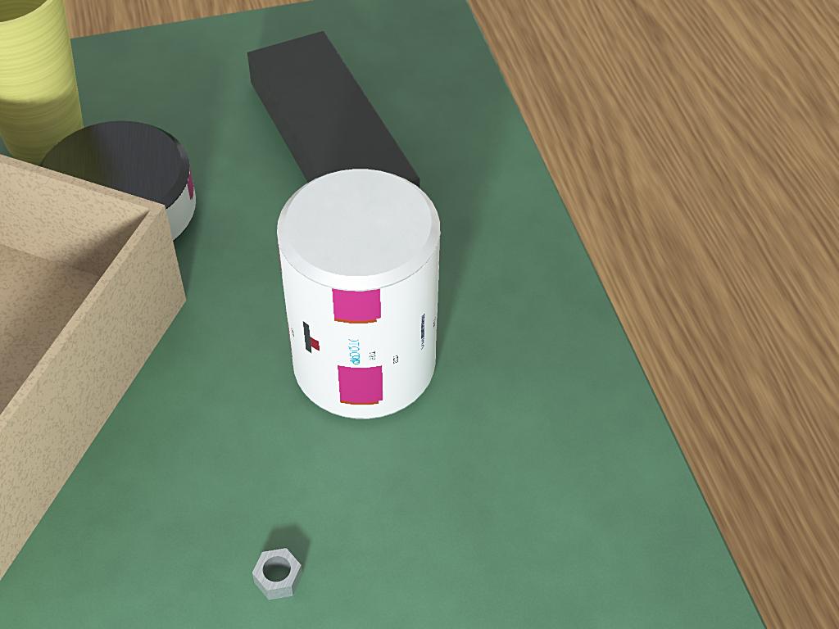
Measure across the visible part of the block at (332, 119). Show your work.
Real size ~ 5.5 cm
Edges: (289, 148), (366, 98)
Size in pixels = sqrt((366 - 289)**2 + (148 - 98)**2) = 92 px
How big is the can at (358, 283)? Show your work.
Real size ~ 12.5 cm
Edges: (358, 169), (358, 418)
Size in pixels = 418 - 169 = 249 px
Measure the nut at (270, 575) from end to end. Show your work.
Real size ~ 2.2 cm
Edges: (253, 578), (300, 570)
Size in pixels = sqrt((300 - 253)**2 + (578 - 570)**2) = 48 px
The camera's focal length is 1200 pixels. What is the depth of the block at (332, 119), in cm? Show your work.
Depth = focal length * real size / size in pixels = 1200 * 5.5 / 92 = 71.7 cm
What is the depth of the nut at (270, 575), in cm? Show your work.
Depth = focal length * real size / size in pixels = 1200 * 2.2 / 48 = 55.0 cm
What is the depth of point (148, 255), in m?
0.59
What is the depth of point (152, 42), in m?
0.79
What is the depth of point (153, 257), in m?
0.60
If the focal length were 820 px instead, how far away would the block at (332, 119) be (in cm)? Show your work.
Depth = focal length * real size / size in pixels = 820 * 5.5 / 92 = 49.0 cm
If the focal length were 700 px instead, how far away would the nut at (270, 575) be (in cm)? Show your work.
Depth = focal length * real size / size in pixels = 700 * 2.2 / 48 = 32.1 cm
